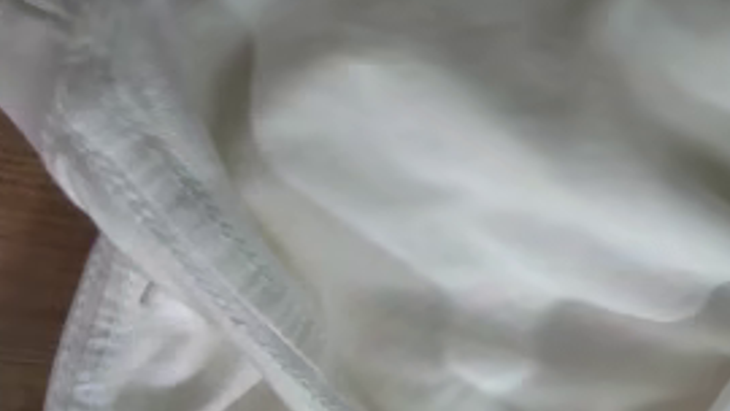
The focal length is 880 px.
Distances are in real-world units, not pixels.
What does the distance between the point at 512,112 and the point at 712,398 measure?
0.078 m

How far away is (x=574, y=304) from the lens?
16.1 centimetres

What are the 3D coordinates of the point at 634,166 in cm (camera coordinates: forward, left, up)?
(13.9, -4.4, 0.6)

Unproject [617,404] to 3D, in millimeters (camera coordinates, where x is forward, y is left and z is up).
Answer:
(174, -52, -41)

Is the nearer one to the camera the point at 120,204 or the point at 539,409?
the point at 120,204

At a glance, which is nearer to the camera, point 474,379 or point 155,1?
point 155,1

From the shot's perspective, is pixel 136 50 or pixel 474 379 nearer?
pixel 136 50

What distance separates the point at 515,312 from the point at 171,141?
0.236ft

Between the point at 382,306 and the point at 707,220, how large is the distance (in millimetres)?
59

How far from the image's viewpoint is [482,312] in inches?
6.53

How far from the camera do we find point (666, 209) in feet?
0.467

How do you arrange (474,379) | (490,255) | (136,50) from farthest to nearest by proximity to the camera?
1. (474,379)
2. (490,255)
3. (136,50)

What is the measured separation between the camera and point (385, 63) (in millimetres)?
129

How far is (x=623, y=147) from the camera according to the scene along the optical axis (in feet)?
0.450

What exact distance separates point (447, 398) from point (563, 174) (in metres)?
0.059

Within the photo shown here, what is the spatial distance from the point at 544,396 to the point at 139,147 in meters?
0.095

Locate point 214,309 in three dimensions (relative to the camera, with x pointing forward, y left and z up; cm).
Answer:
(14.0, 2.2, -1.6)

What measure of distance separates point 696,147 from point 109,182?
0.092 metres

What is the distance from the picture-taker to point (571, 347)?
0.170 metres

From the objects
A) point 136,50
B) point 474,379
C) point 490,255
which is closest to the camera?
point 136,50

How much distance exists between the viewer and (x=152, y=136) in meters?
0.128

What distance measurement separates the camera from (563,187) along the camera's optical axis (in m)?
0.139

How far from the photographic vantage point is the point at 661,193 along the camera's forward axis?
14.1 centimetres
